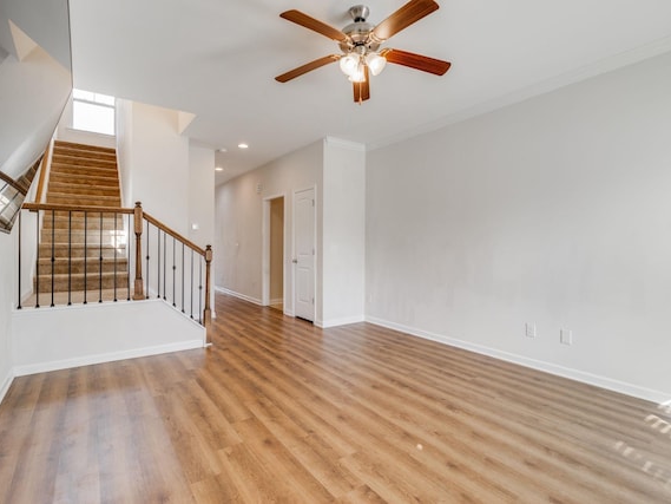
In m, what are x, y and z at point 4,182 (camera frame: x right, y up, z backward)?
(-1.36, 0.28, -1.40)

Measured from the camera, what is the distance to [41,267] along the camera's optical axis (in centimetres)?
417

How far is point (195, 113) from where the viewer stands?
4.01 m

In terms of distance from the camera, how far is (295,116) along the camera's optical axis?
13.3 ft

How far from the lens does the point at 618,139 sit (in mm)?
2864

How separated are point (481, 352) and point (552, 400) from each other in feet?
3.71

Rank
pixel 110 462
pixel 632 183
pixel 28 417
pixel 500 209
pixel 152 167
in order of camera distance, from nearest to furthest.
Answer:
pixel 110 462, pixel 28 417, pixel 632 183, pixel 500 209, pixel 152 167

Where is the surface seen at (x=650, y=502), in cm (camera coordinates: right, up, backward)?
(148, -118, -164)

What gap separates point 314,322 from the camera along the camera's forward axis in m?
5.13

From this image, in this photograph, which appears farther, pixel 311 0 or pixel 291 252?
pixel 291 252

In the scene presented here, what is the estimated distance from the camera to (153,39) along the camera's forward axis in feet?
8.34

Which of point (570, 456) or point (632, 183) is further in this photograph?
point (632, 183)

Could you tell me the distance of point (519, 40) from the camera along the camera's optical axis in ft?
8.52

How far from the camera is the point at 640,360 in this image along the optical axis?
2765 millimetres

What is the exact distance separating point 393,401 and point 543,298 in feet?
5.99

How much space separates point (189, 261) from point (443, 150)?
12.5 ft

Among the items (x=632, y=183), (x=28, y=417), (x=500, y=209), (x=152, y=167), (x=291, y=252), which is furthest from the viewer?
(x=291, y=252)

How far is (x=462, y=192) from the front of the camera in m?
4.01

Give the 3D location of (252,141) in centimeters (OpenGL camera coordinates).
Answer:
(-120, 161, -501)

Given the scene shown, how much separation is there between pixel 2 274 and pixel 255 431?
2.46 m

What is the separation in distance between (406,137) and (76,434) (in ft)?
14.8

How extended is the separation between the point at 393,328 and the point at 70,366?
12.1 ft

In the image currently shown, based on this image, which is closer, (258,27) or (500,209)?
(258,27)
